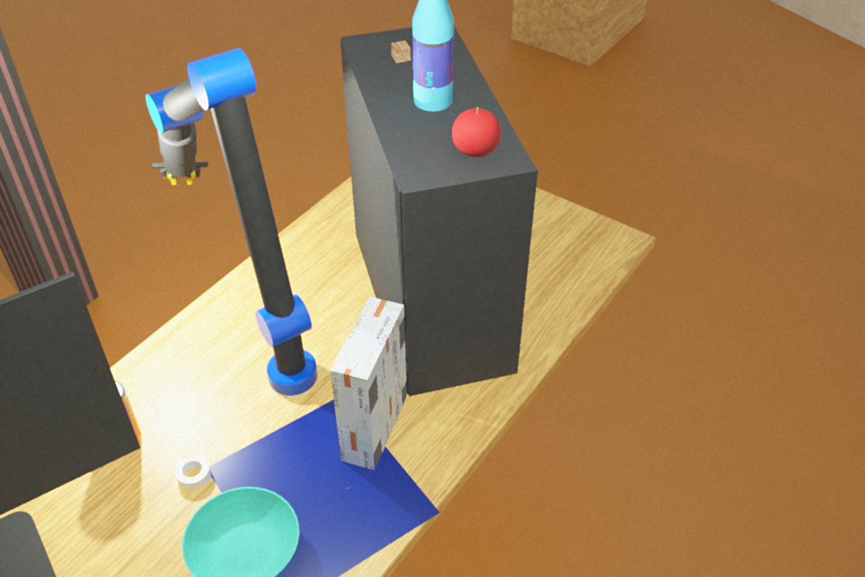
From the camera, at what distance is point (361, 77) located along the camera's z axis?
1.476m

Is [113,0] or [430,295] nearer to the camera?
[430,295]

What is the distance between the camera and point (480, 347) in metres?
1.538

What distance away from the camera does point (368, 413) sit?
1366 mm

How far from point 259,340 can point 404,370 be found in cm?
31.4

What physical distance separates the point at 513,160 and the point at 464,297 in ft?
0.800

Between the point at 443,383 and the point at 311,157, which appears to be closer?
the point at 443,383

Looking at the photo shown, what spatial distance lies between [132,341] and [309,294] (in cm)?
96.9

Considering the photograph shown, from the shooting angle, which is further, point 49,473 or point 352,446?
point 352,446

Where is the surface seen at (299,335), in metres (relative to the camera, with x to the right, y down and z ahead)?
(-0.221, 0.079, 1.521)

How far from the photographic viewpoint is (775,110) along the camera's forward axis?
3.306 metres

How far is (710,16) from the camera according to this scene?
12.450 ft

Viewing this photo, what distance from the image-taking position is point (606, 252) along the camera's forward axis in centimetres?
183.8

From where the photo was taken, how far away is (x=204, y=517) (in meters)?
1.383

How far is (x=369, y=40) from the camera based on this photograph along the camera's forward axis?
1.559 meters

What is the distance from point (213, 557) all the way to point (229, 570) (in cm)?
3.4

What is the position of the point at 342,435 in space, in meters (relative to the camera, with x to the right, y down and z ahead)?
(-0.140, 0.229, 1.429)
